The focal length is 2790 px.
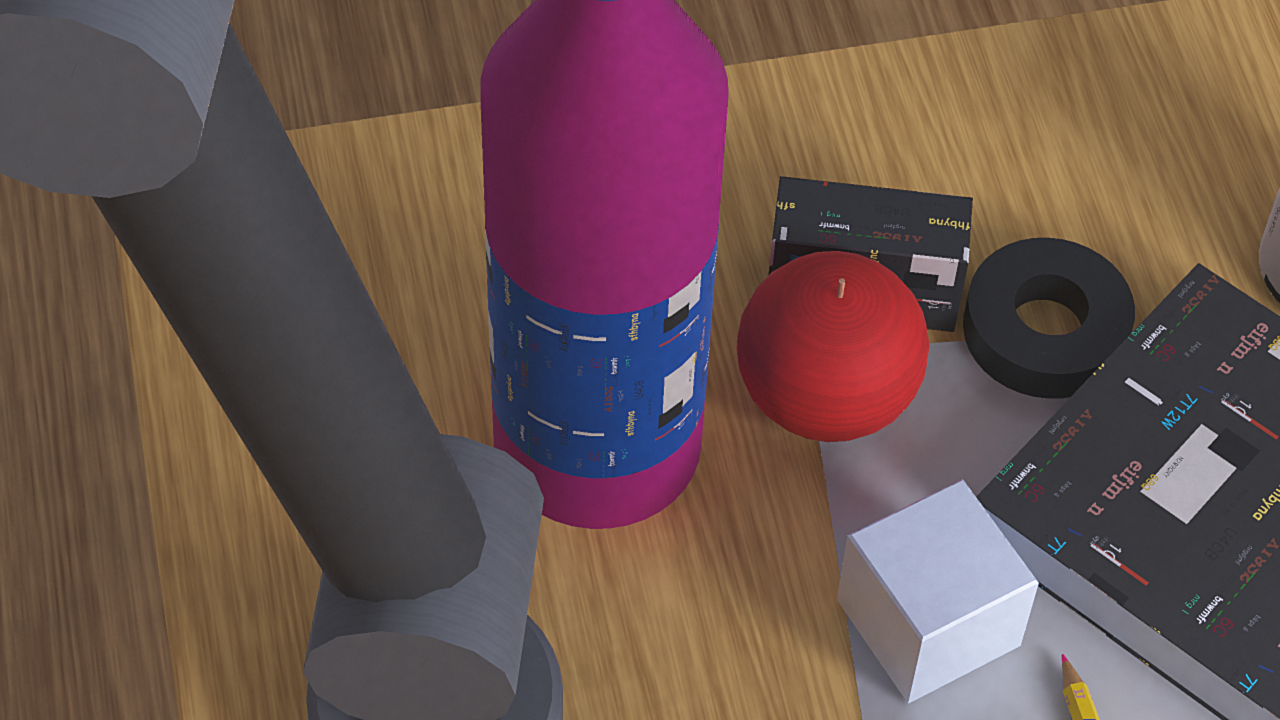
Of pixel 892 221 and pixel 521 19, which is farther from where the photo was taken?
pixel 892 221

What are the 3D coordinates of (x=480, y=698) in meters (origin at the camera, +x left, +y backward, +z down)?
(0.056, -0.986, 0.120)

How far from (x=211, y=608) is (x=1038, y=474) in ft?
1.118

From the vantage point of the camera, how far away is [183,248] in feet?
2.619

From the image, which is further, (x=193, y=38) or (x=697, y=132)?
(x=697, y=132)

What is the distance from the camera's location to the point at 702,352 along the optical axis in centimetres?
109.3

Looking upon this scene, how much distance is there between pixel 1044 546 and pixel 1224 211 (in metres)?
0.219

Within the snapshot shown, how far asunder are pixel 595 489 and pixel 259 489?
144 millimetres

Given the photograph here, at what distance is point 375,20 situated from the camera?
2347 millimetres

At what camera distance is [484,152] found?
3.283 ft

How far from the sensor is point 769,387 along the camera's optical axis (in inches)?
44.85

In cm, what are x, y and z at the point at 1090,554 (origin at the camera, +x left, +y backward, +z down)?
(-18.1, -112.0, 7.8)

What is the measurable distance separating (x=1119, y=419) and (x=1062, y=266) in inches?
3.40

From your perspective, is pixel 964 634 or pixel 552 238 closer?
pixel 552 238

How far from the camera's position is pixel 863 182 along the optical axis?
1.259 m

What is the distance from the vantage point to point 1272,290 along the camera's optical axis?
1.220m

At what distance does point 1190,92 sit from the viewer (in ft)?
4.242
